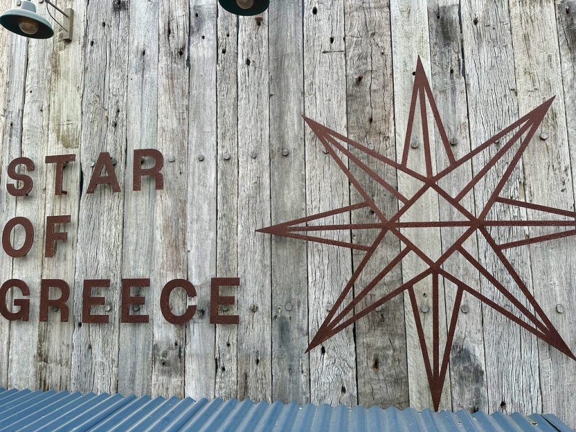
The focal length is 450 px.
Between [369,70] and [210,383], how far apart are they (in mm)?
1779

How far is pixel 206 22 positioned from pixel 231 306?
5.16ft

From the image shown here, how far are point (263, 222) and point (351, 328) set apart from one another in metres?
0.68

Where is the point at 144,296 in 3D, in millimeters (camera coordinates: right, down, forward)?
(-754, 421, 2359)

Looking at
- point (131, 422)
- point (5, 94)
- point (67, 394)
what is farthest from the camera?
point (5, 94)

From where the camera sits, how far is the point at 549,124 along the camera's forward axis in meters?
2.16

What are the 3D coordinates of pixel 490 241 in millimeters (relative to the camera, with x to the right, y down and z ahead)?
(930, 115, 2066)

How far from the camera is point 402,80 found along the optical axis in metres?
2.28

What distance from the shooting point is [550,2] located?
225 centimetres

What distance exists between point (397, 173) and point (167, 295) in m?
1.31

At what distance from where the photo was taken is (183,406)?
6.89 ft

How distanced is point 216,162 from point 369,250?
921 millimetres

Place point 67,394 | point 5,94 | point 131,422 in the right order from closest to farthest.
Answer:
point 131,422
point 67,394
point 5,94

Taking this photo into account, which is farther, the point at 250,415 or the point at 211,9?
the point at 211,9

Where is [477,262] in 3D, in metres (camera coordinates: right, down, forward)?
(0.87, 0.21, 2.06)

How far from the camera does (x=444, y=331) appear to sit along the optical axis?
208 centimetres

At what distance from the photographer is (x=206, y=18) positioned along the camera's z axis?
252cm

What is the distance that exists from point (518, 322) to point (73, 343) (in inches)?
87.8

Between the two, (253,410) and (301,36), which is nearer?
(253,410)

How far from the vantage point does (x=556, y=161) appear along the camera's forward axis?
7.00 feet

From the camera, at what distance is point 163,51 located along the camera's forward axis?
2.55 m

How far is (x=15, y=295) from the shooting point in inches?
99.3

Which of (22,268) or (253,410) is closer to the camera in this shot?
(253,410)
